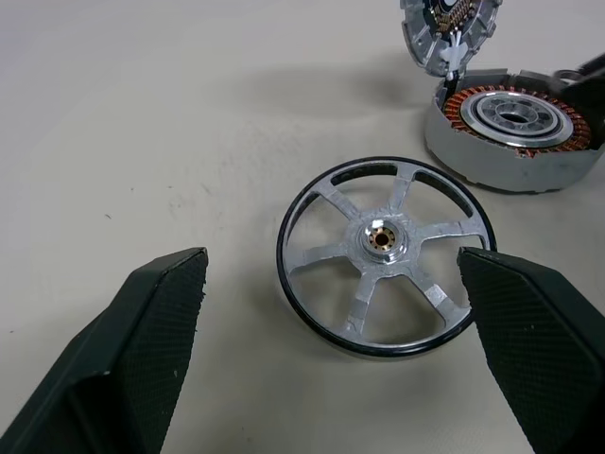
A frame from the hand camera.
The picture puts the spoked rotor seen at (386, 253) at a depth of 147 mm.
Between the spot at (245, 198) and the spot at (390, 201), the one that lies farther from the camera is the spot at (245, 198).
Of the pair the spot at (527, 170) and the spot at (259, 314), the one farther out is the spot at (527, 170).
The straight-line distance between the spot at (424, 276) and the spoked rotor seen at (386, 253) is 17 mm.
